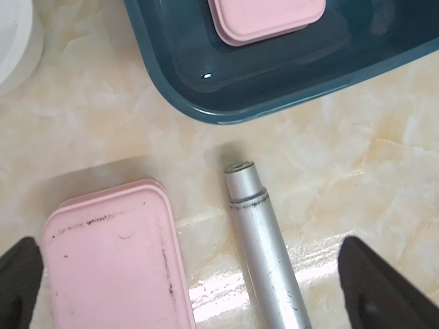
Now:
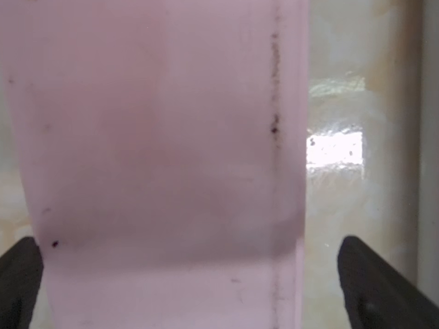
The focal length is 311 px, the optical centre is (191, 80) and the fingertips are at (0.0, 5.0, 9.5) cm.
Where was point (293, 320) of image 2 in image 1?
out of view
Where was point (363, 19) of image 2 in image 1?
[213, 221]
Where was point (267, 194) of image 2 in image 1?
[174, 324]
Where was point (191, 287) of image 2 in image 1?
out of view
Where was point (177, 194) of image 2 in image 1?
out of view
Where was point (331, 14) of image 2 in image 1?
[198, 221]
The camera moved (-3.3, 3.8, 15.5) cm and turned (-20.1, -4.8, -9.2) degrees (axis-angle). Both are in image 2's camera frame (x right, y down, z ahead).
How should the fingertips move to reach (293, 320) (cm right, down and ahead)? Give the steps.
Same point in image 1: out of view, so can't triangulate
Estimated depth ≈ 10.6 cm
Right of the camera ≈ 3.5 cm
Down from the camera ≈ 7.7 cm
Offset = (right, down, depth) - fingertips = (3.5, 7.7, 10.6) - (0.0, 5.0, 9.5) = (3.5, 2.7, 1.1) cm
Between the fingers? no
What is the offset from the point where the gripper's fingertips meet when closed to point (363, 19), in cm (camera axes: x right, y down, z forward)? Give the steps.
Same point in image 1: (213, 221)
Lens distortion: small
With the camera's turn undone = (213, 221) rotated by (20.1, 4.8, 9.2) degrees = (224, 108)
Shift in x = 224 - 363 = -139 px
Pixels from centre = 224 - 191 = 33 px
Depth = (focal length · move right - pixels from centre · move ahead) / shift = (311 · (-3.3) - 33 · 15.5) / (-139) = (-1026.3 - 511.5) / (-139) = -1537.8 / (-139) = 11.1 cm
Right of the camera ≈ 6.2 cm
Down from the camera ≈ -2.0 cm
Offset = (right, down, depth) - fingertips = (6.2, -2.0, 11.1) - (0.0, 5.0, 9.5) = (6.2, -7.0, 1.6) cm
Between the fingers? no
